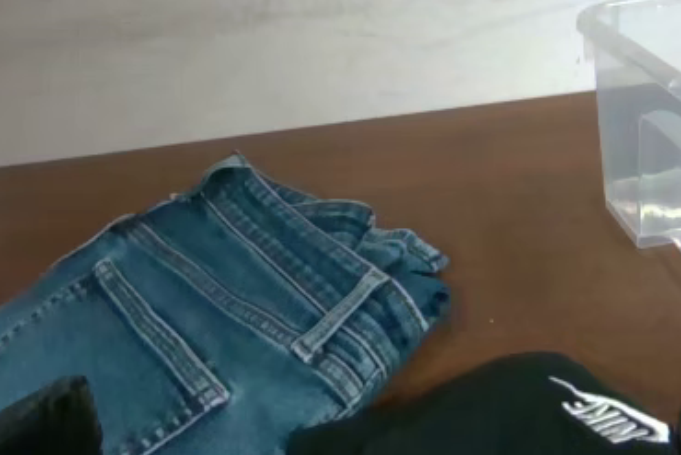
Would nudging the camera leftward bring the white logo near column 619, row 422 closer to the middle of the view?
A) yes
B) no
B
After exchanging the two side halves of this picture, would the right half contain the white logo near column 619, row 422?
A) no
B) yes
A
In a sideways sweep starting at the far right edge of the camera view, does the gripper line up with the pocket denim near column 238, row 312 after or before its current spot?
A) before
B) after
B
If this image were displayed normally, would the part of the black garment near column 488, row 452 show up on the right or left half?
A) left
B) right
B
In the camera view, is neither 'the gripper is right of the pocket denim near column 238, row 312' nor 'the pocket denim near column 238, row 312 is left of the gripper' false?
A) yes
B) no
A
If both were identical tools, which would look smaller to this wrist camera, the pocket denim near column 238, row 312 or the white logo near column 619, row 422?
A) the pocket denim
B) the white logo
A
